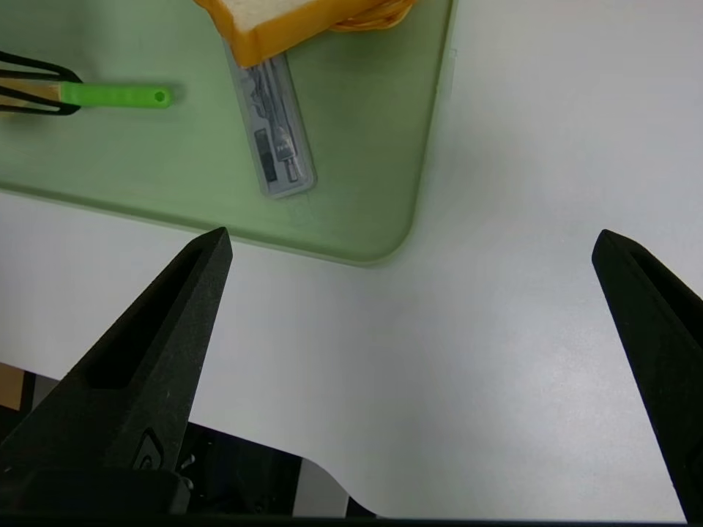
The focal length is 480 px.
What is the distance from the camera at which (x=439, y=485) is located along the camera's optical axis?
306 mm

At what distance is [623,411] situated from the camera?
0.272 metres

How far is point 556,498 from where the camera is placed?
286 millimetres

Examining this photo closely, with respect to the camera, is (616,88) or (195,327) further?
(616,88)

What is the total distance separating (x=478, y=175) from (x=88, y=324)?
0.310 m

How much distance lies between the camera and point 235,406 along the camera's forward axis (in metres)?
0.343

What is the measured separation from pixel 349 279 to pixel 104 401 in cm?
24.0

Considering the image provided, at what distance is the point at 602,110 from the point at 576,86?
2.0 cm

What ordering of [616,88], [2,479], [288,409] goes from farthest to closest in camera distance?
[288,409] > [616,88] > [2,479]

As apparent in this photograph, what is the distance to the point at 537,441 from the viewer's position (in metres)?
0.287

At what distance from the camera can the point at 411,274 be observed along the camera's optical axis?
302mm

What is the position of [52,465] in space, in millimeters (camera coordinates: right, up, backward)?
(-41, -28, -67)

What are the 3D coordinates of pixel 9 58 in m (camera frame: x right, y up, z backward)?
(-0.217, 0.131, -0.309)

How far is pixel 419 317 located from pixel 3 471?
25.3 centimetres

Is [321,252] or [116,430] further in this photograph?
[321,252]

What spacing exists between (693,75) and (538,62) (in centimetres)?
8.3

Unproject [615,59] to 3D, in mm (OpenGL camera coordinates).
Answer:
(151, 116, -264)

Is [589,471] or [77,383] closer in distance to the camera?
[77,383]

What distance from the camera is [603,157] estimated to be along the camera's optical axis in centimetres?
26.8

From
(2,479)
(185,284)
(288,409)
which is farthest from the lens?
(288,409)

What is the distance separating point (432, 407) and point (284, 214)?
16.0cm

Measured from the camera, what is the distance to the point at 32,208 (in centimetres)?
38.0

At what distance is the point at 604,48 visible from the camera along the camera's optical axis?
26.5 cm
